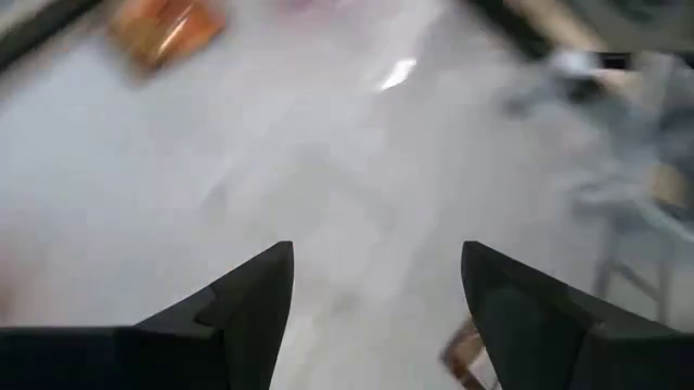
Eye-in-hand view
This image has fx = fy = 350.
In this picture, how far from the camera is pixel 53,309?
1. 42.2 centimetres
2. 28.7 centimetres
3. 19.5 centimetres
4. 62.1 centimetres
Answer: 2
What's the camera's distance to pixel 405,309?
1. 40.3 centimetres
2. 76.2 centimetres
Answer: 1
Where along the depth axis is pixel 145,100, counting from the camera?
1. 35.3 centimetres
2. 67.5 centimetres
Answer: 1
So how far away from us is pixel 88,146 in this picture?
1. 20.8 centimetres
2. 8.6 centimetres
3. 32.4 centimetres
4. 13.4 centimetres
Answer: 3
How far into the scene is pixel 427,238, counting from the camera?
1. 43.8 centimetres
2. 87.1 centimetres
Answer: 1
